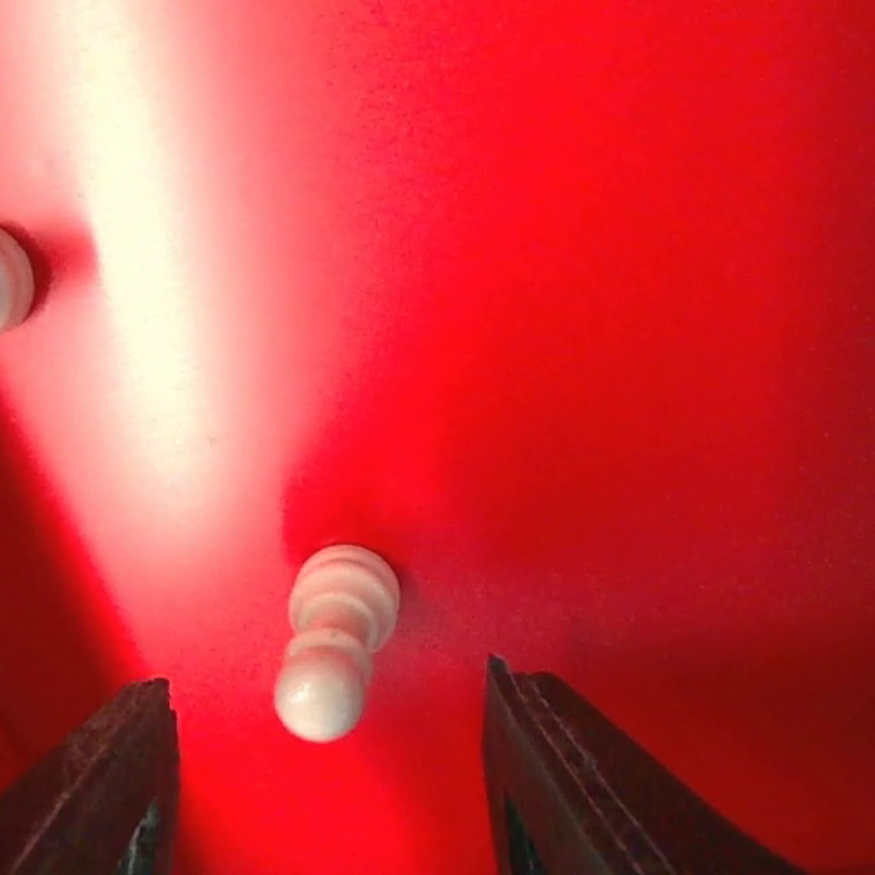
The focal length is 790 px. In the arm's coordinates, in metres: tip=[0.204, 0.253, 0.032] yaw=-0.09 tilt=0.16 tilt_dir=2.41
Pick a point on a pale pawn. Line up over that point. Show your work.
Pale pawn: pixel (336, 640)
Where the gripper would land: (345, 722)
Error right in the image ≈ -0.001 m
Error up in the image ≈ 0.009 m
Image right, in the arm's axes = (cos(yaw), sin(yaw)) = (cos(-0.09), sin(-0.09)) = (0.996, -0.090)
Image up, in the arm's axes = (-sin(yaw), cos(yaw)) = (0.090, 0.996)
Move = error right * image right + error up * image up = -0.001 * (0.996, -0.090) + 0.009 * (0.090, 0.996) = (0.000, 0.009) m
New position = tip + move = (0.204, 0.253) + (0.000, 0.009) = (0.204, 0.262) m
Distance to move = sqrt(0.000^2 + 0.009^2) = 0.009 m
Lined up to begin with (within 0.02 m)? 0.009 < 0.02, so yes
